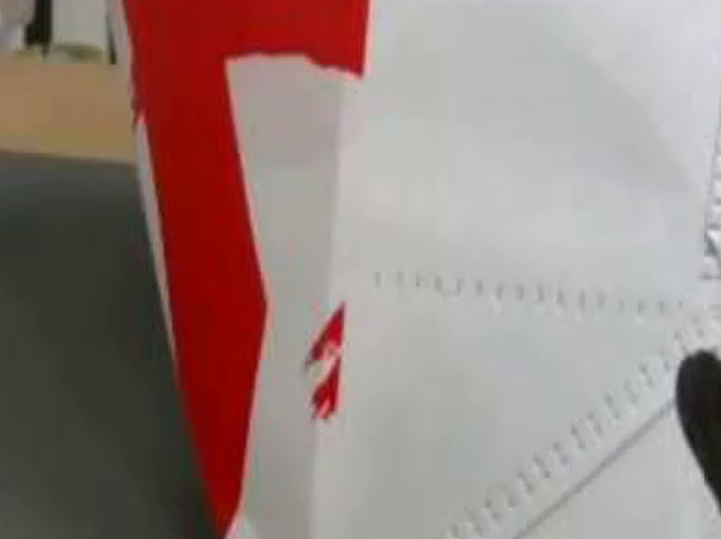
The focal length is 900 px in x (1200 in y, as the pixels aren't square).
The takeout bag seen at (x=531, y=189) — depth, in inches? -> 9
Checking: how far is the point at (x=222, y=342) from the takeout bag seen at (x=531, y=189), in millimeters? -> 88
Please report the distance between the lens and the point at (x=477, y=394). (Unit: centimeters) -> 24
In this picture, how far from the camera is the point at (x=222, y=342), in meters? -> 0.25
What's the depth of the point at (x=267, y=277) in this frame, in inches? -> 9
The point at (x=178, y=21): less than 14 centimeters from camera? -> No.
